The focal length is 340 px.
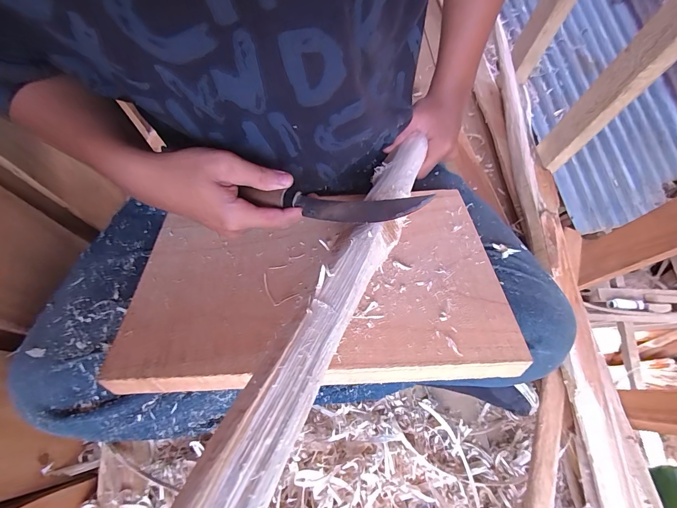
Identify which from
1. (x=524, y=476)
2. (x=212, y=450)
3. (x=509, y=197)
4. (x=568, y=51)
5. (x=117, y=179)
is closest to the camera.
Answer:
(x=212, y=450)

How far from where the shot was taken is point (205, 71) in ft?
0.78

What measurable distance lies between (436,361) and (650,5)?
7.795ft

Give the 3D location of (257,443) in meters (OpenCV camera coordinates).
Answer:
(-0.036, 0.085, 0.151)

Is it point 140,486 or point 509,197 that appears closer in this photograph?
point 140,486

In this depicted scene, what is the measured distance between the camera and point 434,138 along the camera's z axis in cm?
40.6

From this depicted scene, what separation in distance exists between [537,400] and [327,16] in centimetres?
44.6

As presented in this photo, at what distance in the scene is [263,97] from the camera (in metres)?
0.26

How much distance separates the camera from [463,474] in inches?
17.22

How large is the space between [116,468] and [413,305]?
1.327ft

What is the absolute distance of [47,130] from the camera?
0.30 metres

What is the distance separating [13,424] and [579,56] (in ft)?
7.27

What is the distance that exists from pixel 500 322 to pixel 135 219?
1.270ft

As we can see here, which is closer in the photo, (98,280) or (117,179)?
(117,179)

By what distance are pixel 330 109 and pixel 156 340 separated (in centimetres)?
23.3

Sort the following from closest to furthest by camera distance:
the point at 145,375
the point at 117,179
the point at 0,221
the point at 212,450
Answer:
the point at 212,450, the point at 145,375, the point at 117,179, the point at 0,221

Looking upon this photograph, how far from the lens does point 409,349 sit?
0.865 ft

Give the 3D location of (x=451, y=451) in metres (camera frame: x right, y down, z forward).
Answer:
(0.151, 0.264, 0.450)

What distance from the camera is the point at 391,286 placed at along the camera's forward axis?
0.30 meters

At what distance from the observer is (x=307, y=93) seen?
0.26m

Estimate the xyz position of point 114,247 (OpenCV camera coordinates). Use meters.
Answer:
(-0.235, -0.007, 0.354)

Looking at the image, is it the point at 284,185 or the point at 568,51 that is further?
the point at 568,51

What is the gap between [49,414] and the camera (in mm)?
279
